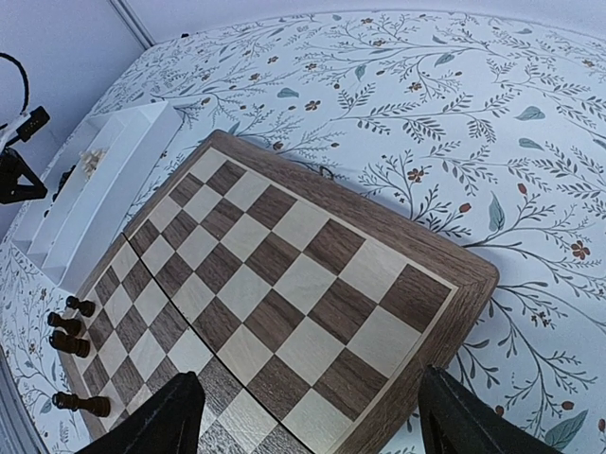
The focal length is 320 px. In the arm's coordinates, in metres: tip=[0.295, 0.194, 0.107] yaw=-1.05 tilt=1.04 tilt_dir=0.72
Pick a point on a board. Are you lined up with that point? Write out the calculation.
Board: at (284, 274)
Going straight down, the gripper lands at: (354, 395)
Gap right in the picture ≈ -0.040 m
Gap up in the picture ≈ 0.077 m
Picture right, in the arm's axes = (cos(yaw), sin(yaw)) = (cos(-1.05), sin(-1.05)) = (0.498, -0.867)
Picture up, in the arm's axes = (-sin(yaw), cos(yaw)) = (0.867, 0.498)
Move = gap right × picture right + gap up × picture up = -0.040 × (0.498, -0.867) + 0.077 × (0.867, 0.498) = (0.047, 0.073) m
Goal = tip + move = (0.295, 0.194) + (0.047, 0.073) = (0.342, 0.267) m
Distance to move = √(0.047² + 0.073²) = 0.087 m
Lined up (within 0.02 m)? 0.087 ≥ 0.02, so no
